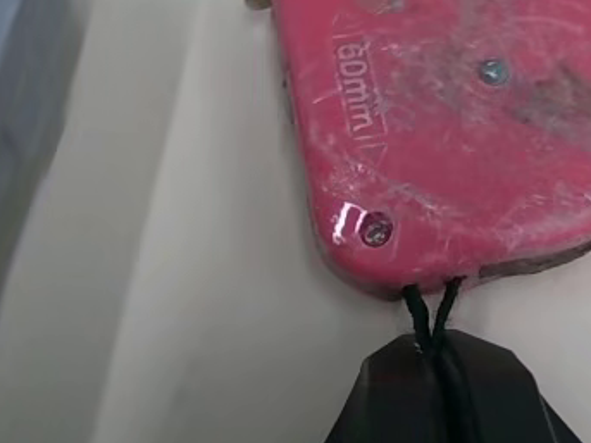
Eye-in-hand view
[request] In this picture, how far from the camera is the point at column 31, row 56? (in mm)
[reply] about 109 millimeters
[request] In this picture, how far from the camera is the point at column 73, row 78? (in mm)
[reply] about 120 millimeters
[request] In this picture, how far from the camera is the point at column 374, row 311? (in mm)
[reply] about 101 millimeters
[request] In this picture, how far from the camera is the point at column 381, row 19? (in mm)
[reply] about 105 millimeters
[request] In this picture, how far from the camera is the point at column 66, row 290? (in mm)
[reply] about 104 millimeters
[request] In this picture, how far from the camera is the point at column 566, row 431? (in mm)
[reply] about 71 millimeters
